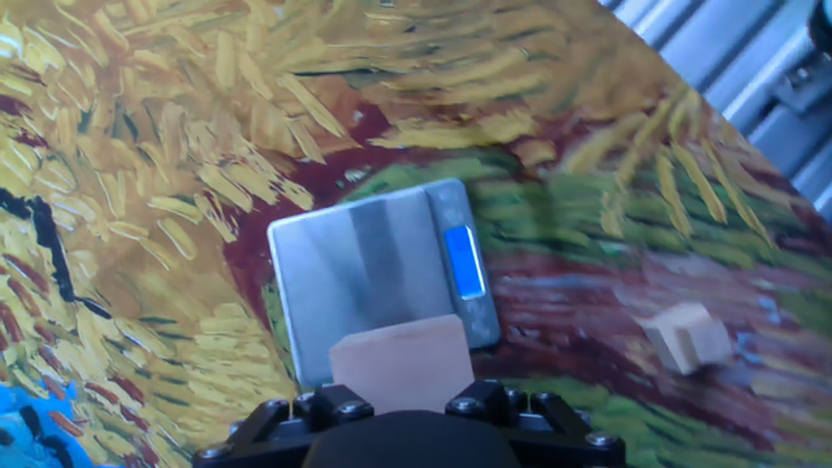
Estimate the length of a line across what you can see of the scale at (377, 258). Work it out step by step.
Real size ≈ 12.5 cm
Edges: (283, 305), (481, 259)
Apparent size = √((481 - 283)² + (305 - 259)²) = 203 px
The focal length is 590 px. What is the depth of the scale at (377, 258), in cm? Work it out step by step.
Distance = focal length × real size / apparent size = 590 × 12.5 / 203 = 36.3 cm
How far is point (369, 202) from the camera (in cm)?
36.2
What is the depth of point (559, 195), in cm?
37.1
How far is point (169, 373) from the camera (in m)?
0.37
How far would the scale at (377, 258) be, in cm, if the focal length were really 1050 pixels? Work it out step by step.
Distance = focal length × real size / apparent size = 1050 × 12.5 / 203 = 64.7 cm
